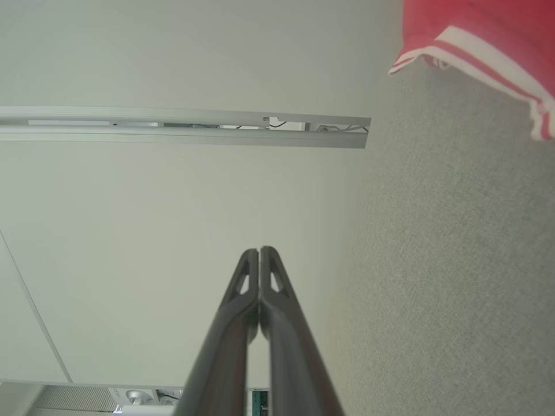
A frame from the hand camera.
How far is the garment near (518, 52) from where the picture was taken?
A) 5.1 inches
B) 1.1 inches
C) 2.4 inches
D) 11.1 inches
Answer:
A
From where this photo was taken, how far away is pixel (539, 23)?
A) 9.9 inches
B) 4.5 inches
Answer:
B
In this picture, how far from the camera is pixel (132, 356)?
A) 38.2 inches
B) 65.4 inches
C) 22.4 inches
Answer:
A
